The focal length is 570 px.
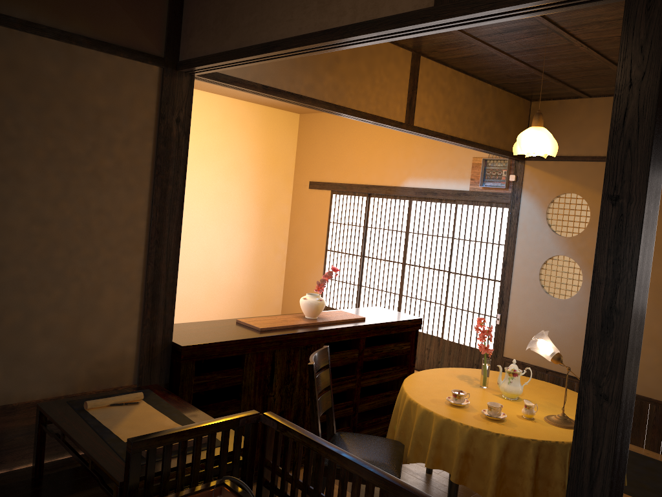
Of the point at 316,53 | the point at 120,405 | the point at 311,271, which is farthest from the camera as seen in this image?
the point at 311,271

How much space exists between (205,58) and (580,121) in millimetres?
3916

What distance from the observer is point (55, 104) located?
8.70 feet

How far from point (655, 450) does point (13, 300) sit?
4980 mm

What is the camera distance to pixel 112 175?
9.42 ft

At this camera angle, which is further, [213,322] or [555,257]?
[555,257]

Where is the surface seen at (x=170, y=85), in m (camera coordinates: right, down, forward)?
(-0.85, -0.77, 3.03)

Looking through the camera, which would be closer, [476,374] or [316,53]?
[316,53]

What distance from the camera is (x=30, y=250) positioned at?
8.66 ft

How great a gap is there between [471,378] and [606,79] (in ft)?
8.81

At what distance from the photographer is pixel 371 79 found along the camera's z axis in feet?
13.5

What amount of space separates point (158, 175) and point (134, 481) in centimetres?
158

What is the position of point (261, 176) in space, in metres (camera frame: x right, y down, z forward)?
(-0.96, -0.77, 7.91)

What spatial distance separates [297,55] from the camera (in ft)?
8.14

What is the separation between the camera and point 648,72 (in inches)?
55.1

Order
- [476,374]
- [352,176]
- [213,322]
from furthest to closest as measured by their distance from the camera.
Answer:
[352,176]
[476,374]
[213,322]

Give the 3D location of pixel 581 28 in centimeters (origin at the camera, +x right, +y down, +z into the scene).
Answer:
(155, -126, 355)

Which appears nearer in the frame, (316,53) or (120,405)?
(316,53)

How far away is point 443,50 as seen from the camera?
4.30 metres

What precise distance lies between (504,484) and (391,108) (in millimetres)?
2623

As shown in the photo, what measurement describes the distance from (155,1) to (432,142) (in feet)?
13.8

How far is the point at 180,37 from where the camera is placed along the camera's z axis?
3038 mm

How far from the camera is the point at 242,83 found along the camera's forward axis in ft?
10.9
